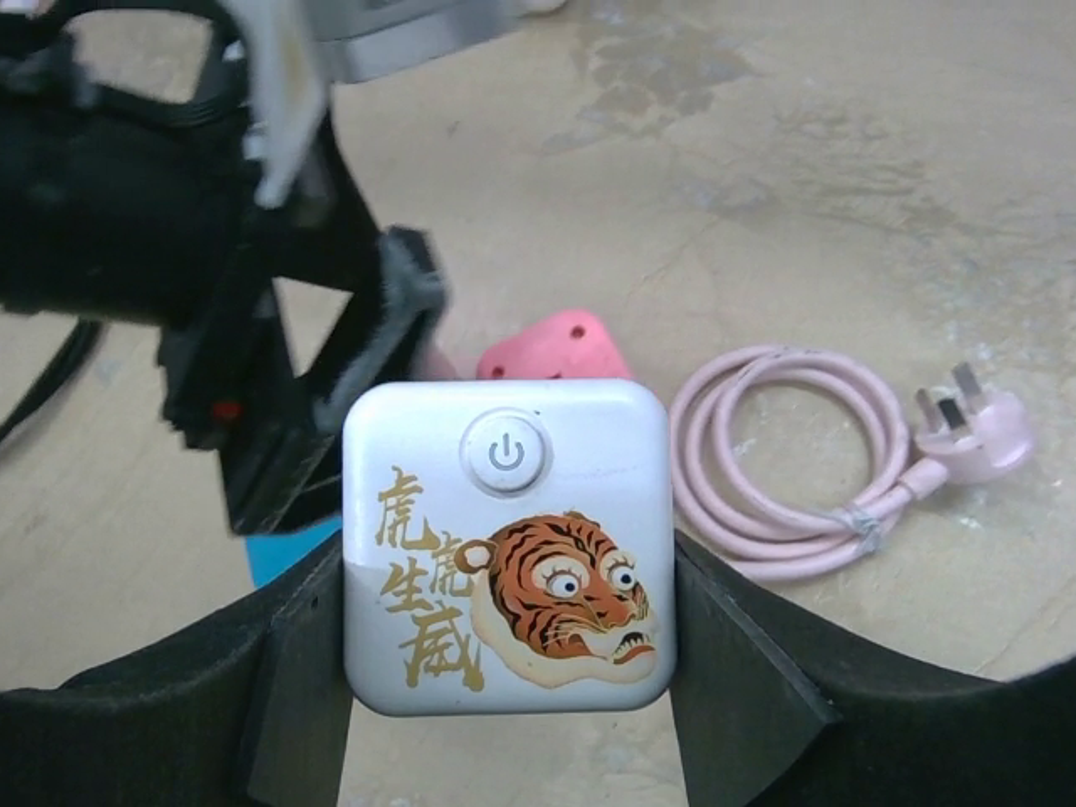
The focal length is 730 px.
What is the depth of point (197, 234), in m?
0.17
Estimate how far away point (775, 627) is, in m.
0.09
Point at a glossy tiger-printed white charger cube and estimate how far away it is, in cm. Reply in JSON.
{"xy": [506, 495], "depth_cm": 12.2}
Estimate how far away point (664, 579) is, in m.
0.12
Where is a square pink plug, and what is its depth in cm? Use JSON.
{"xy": [560, 348], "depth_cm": 29.0}
